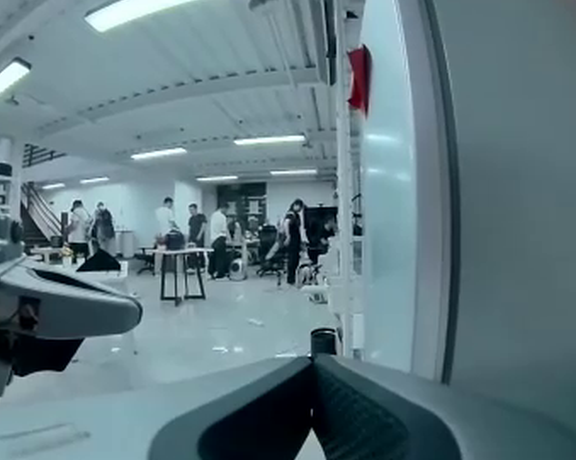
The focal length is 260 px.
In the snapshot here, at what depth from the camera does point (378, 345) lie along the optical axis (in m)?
0.46

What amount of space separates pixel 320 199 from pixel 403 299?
3753 mm

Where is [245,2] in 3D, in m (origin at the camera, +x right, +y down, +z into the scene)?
(-0.405, -1.917, 1.759)

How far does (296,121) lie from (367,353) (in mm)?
3754

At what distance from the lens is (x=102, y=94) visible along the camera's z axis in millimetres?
2996

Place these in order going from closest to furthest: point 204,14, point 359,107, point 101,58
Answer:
1. point 359,107
2. point 204,14
3. point 101,58

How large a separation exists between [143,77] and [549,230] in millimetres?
3857

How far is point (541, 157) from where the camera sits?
239 mm

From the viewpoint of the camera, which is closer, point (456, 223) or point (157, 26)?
point (456, 223)

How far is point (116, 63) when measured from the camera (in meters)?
2.41

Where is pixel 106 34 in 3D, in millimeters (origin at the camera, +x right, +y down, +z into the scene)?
(-1814, -1873, 1896)

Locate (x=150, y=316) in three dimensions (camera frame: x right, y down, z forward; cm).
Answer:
(-164.9, 102.1, 283.4)

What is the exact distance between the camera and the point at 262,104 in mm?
3433

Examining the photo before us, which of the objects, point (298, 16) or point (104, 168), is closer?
point (298, 16)

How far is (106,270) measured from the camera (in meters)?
1.47

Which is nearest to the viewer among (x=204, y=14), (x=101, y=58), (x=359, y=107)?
(x=359, y=107)

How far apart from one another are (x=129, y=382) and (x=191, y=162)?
3300 millimetres

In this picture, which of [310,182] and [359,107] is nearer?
[359,107]

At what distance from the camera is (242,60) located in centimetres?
262.0

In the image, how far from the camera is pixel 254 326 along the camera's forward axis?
2.59m

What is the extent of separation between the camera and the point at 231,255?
3.99 meters

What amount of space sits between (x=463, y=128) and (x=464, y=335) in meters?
0.26

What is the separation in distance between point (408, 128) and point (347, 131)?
0.56m
